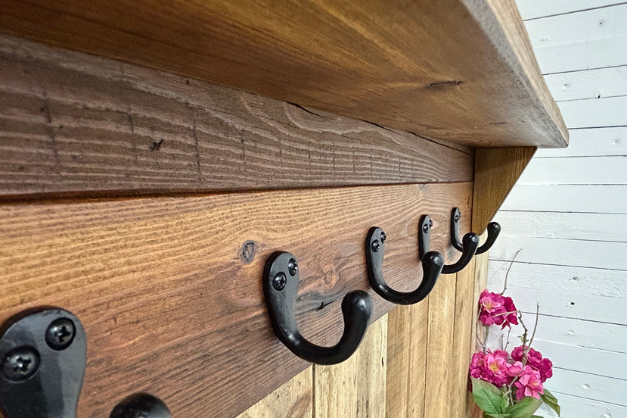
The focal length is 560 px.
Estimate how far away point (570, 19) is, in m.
0.627
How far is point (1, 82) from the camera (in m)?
0.138
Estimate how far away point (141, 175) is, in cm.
16.5
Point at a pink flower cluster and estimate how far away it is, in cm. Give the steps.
Pixel: (513, 369)
Opposite edges: (470, 362), (552, 374)
Span in the image = √((552 - 470)² + (374 - 362)²) = 83 px
Actual span ≈ 9.9 cm
Depth = focal length × actual span / span in the image = 560 × 9.9 / 83 = 66.8 cm
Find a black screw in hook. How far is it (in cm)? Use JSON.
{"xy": [50, 416], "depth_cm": 14.4}
